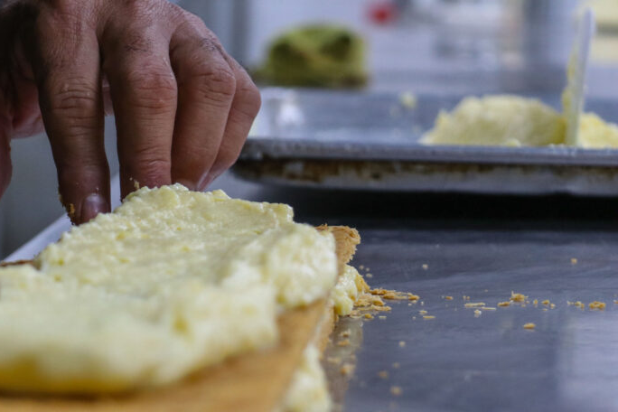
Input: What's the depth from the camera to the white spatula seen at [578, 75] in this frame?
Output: approximately 933 mm
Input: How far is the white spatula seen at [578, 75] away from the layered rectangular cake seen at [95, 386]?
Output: approximately 581 mm
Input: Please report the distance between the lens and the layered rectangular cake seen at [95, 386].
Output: approximately 445 mm
